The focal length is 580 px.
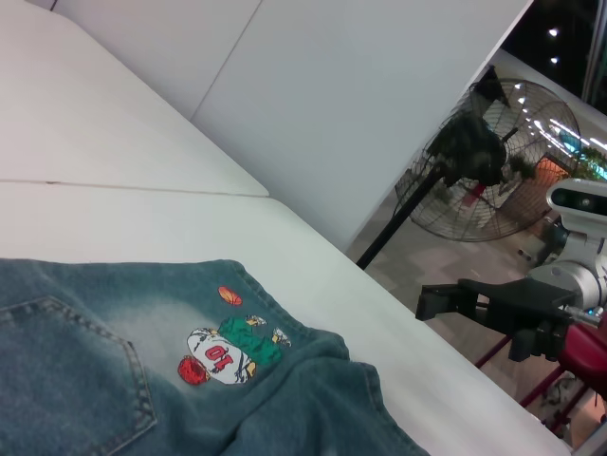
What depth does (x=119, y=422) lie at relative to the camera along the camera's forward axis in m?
0.347

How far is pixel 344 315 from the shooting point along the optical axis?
71.3 cm

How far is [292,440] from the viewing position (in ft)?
1.356

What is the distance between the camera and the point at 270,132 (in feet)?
3.331

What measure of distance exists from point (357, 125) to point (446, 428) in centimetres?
51.1

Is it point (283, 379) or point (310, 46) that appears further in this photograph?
point (310, 46)

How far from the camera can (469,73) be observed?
879mm

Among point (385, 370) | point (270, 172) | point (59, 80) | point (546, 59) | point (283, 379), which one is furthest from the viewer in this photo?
point (546, 59)

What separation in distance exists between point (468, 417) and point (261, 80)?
2.114 feet

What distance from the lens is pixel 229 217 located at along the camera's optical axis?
0.762m

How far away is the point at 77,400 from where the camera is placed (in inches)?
13.56

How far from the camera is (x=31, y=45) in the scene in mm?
887

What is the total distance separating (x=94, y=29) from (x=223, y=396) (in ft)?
3.144

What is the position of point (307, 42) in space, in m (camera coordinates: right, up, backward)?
(0.018, 0.318, -0.977)

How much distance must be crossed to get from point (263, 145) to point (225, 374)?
2.060 feet

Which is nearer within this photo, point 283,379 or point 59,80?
point 283,379

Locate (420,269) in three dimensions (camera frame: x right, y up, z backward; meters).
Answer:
(0.715, -0.222, -3.344)

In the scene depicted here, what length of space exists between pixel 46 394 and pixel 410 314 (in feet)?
2.039

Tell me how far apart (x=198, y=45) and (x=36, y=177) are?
1.948 ft

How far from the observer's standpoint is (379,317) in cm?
78.0

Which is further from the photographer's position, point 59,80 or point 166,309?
point 59,80

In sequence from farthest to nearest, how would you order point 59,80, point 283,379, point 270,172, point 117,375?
point 270,172
point 59,80
point 283,379
point 117,375

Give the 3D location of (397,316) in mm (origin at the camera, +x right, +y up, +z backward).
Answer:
(145, -123, -830)
